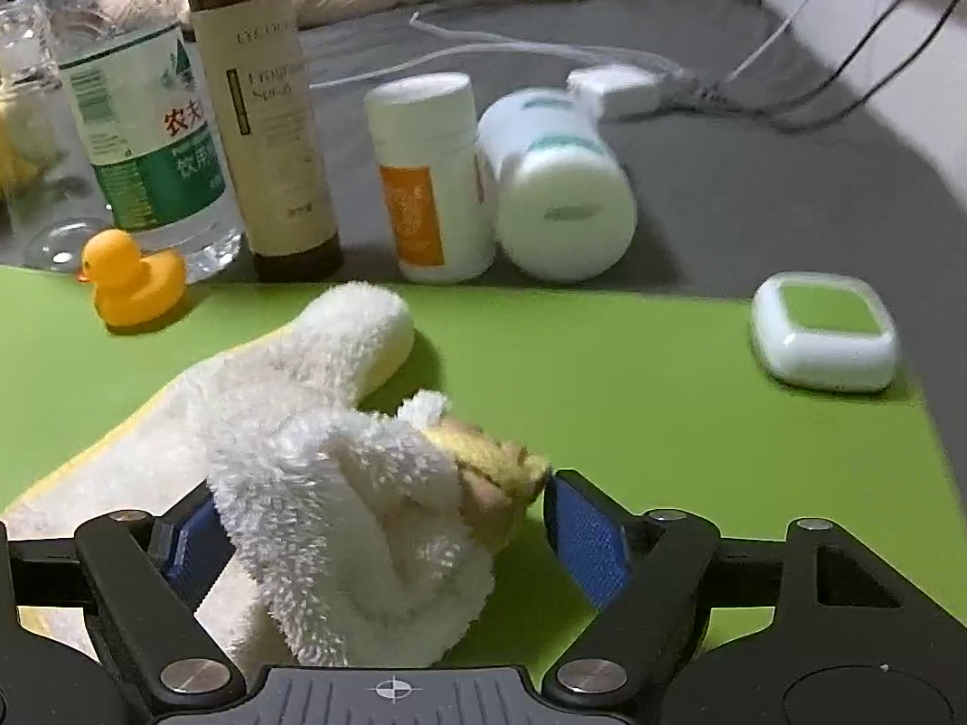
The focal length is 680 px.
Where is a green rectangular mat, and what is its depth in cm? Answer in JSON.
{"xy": [576, 361], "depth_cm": 22.8}
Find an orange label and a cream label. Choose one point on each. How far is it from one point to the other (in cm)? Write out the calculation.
Orange label: at (419, 179), depth ≈ 26.2 cm
Cream label: at (264, 80), depth ≈ 26.0 cm
Gap in the image plane ≈ 7.5 cm
Depth gap = 26.2 - 26.0 = 0.2 cm
Distance = √(gap in the image plane² + depth gap²) = √(7.5² + 0.2²) = 7.5 cm
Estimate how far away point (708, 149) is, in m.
0.380
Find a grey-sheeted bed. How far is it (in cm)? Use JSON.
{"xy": [800, 196], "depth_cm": 31.7}
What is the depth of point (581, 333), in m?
0.241
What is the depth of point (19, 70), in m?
0.302
